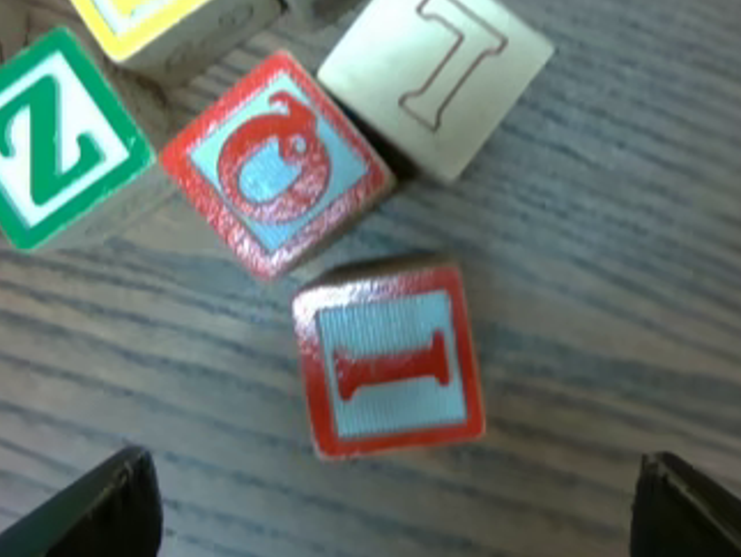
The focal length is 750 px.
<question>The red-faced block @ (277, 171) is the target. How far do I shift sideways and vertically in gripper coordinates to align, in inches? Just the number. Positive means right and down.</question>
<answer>[-0.8, -1.0]</answer>
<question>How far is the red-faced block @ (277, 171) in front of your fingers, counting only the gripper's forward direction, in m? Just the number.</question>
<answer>0.048</answer>
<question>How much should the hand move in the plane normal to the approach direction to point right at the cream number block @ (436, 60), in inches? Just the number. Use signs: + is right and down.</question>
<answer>[0.3, -1.7]</answer>
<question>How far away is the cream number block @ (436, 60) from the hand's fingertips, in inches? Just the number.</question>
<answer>2.7</answer>
